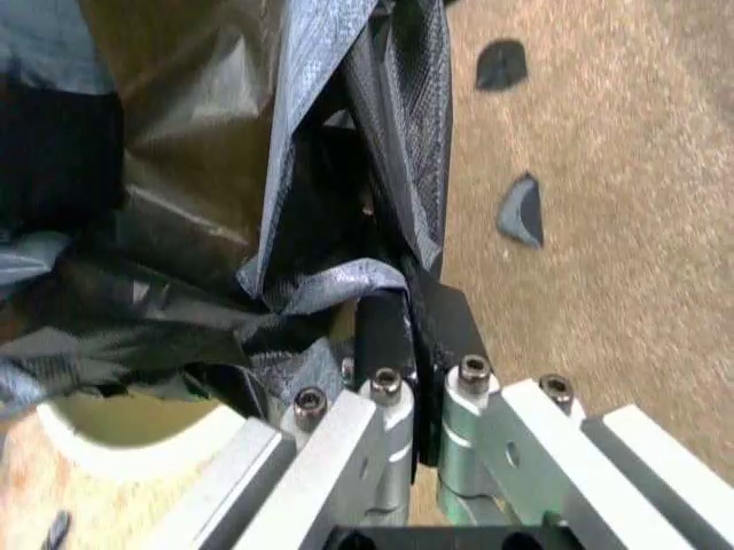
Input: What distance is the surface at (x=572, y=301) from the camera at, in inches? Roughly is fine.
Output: around 15 inches
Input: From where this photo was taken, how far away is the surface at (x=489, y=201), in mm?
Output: around 431 millimeters
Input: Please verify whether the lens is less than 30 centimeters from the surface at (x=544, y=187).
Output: no
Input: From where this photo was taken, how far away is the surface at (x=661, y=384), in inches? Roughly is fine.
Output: around 13 inches
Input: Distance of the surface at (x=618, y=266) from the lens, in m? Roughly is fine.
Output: around 0.36 meters
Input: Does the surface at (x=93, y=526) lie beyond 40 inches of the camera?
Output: no
